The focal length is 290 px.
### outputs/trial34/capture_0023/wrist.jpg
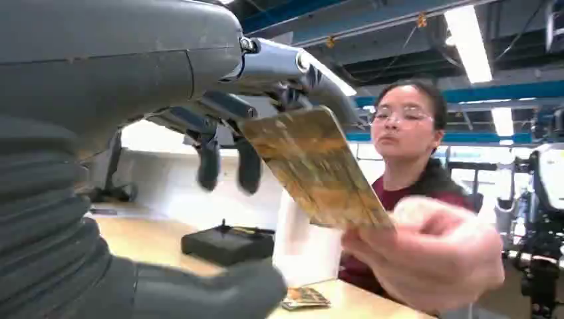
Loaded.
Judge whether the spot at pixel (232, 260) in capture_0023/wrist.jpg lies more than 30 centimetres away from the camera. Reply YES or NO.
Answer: YES
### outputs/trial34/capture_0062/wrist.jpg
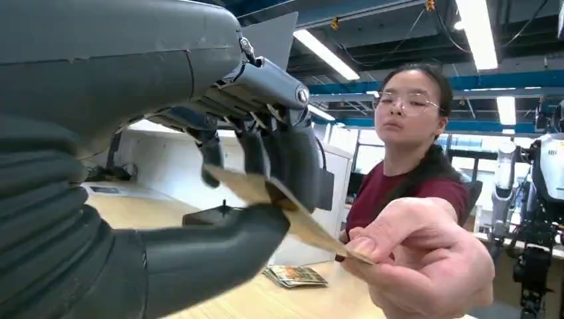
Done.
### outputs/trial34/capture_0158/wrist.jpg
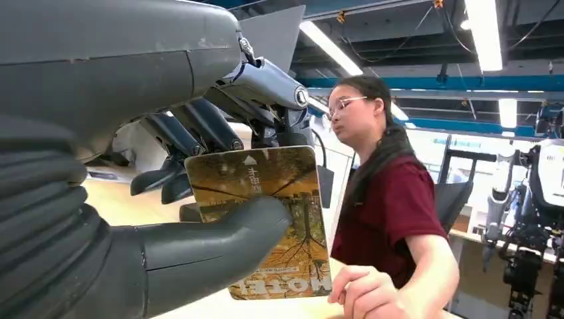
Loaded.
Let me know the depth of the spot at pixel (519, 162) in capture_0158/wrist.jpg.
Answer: 171.3 centimetres
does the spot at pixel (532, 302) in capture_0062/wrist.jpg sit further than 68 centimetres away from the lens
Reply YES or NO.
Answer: YES
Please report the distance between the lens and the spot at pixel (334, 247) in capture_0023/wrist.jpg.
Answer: 59.9 centimetres
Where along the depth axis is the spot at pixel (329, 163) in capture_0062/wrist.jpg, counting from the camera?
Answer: 58.6 centimetres
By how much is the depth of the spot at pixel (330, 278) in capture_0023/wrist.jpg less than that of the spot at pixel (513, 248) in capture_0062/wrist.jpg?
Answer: 105.4 centimetres
